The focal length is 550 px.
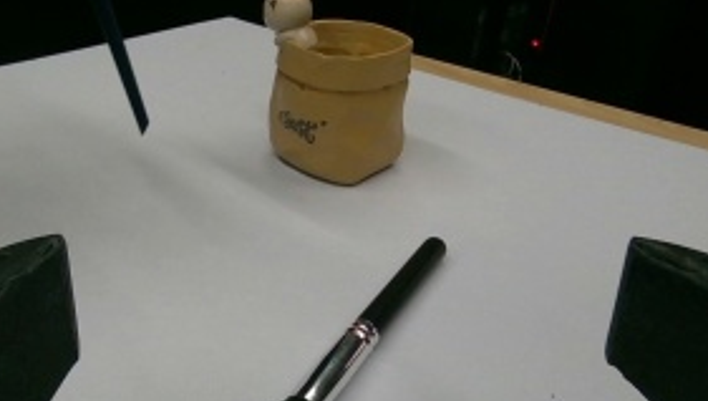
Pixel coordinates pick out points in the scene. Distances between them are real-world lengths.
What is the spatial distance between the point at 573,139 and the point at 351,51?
170 mm

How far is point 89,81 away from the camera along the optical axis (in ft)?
1.50

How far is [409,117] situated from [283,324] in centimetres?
23.8

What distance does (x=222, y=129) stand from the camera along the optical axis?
390 mm

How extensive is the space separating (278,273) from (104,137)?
19.6 cm

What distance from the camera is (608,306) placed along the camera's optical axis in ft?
0.81

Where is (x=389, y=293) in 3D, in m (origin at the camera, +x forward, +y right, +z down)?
(0.228, 0.014, 0.039)

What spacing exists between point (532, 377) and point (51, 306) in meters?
0.18

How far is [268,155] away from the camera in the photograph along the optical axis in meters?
0.36

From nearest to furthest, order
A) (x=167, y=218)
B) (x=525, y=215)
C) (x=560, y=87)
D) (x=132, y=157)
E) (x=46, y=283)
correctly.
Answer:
(x=46, y=283) < (x=167, y=218) < (x=525, y=215) < (x=132, y=157) < (x=560, y=87)

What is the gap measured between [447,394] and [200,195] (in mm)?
179

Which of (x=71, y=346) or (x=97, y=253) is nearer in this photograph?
(x=71, y=346)

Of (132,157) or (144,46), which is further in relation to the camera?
(144,46)

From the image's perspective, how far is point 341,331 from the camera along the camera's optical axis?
0.22 metres

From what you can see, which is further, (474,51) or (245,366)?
(474,51)

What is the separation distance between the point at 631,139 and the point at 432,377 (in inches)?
10.98

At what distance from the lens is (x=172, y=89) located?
1.485ft

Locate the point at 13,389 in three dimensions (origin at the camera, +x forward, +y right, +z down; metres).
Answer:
(0.063, -0.043, 0.024)

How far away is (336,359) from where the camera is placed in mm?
194

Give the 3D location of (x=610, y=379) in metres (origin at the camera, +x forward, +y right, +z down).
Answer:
(0.212, 0.095, 0.067)

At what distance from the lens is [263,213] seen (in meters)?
0.30

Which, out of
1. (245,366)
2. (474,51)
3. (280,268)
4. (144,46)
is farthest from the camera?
(474,51)

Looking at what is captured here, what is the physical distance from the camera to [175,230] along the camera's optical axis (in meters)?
0.28
